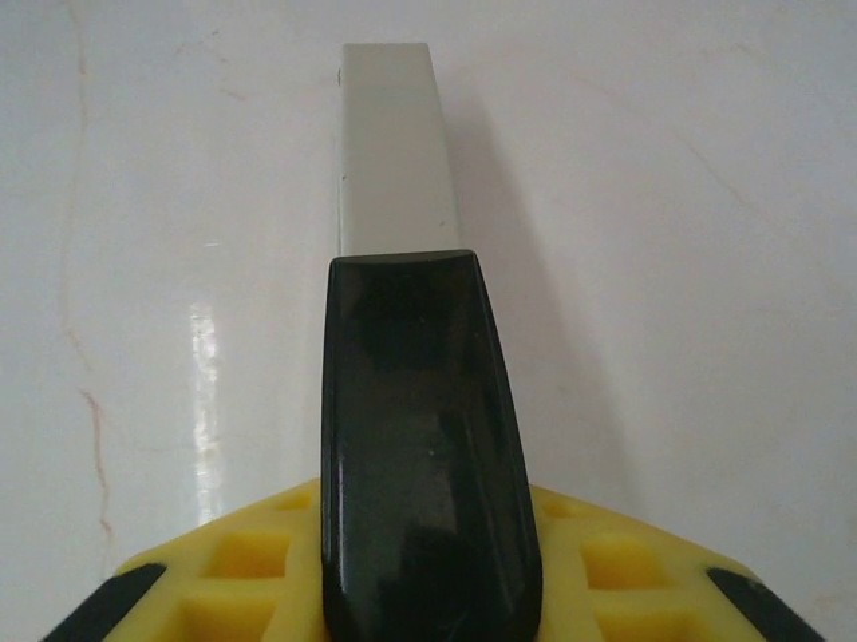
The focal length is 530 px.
In this image, is the black-capped pale bar near (417, 363) less than 5.2 centimetres from the tips of the fingers?
Options: No | Yes
Answer:
Yes
